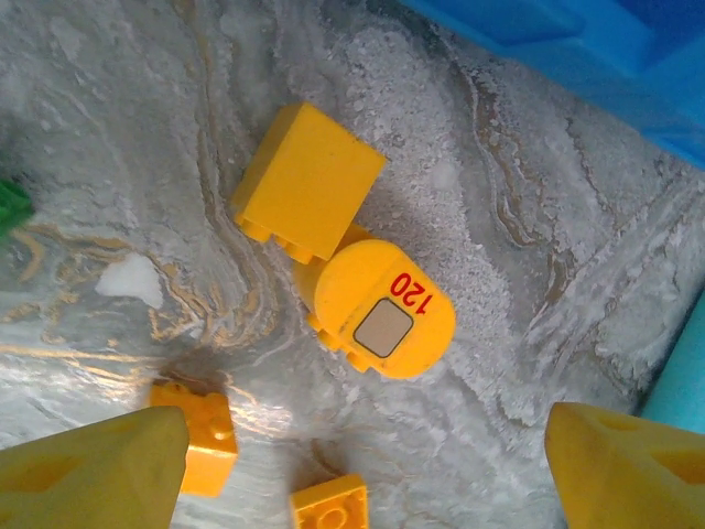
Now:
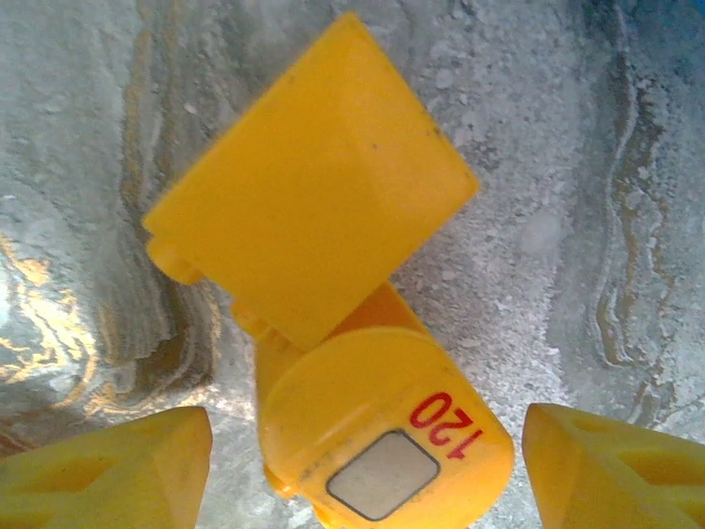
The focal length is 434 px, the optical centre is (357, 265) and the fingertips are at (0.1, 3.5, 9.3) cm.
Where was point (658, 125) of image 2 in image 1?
[492, 92]
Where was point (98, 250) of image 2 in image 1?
[201, 250]
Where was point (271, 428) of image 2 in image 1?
[320, 301]
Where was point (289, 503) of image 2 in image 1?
[343, 385]
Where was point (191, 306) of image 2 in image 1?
[255, 270]
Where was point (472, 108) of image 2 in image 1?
[378, 116]
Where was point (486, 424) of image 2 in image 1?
[433, 290]
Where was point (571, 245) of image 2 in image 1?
[465, 177]
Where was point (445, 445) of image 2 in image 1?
[413, 306]
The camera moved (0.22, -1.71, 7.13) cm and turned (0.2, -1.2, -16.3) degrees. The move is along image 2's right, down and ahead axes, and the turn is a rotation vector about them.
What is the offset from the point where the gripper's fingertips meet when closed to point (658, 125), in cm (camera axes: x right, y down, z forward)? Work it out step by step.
Same point in image 1: (492, 92)
Lens distortion: small
With the camera's turn undone = (492, 92) rotated by (-0.2, 1.2, 16.3) degrees = (545, 139)
Disparity in x = 545 - 658 = -113 px
Pixels from centre = 545 - 357 = 188 px
Depth = (focal length · move right - pixels from centre · move ahead) / disparity = (434 · 0.22 - 188 · 7.13) / (-113) = (95.48 - 1340.44) / (-113) = -1244.96 / (-113) = 11.0 cm
Right of the camera = (x - centre x) · depth / focal length = (658 - 357) · 11.0 / 434 = 7.6 cm
Down from the camera = (y - centre y) · depth / focal length = (125 - 265) · 11.0 / 434 = -3.5 cm
Offset = (right, down, depth) - fingertips = (7.6, -3.5, 11.0) - (0.1, 3.5, 9.3) = (7.5, -7.0, 1.7) cm
Would the fingertips close on that exact spot? no
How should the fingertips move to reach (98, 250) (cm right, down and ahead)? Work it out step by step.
Same point in image 1: (201, 250)
Lens distortion: small
With the camera's turn undone = (201, 250) rotated by (-0.2, 1.2, 16.3) degrees = (221, 210)
Disparity in x = 221 - 98 = 123 px
Pixels from centre = 221 - 357 = -136 px
Depth = (focal length · move right - pixels from centre · move ahead) / disparity = (434 · 0.22 - (-136) · 7.13) / 123 = (95.48 - (-969.68)) / 123 = 1065.16 / 123 = 8.7 cm
Right of the camera = (x - centre x) · depth / focal length = (98 - 357) · 8.7 / 434 = -5.2 cm
Down from the camera = (y - centre y) · depth / focal length = (250 - 265) · 8.7 / 434 = -0.3 cm
Offset = (right, down, depth) - fingertips = (-5.2, -0.3, 8.7) - (0.1, 3.5, 9.3) = (-5.3, -3.8, -0.6) cm
Would the fingertips close on that exact spot? no
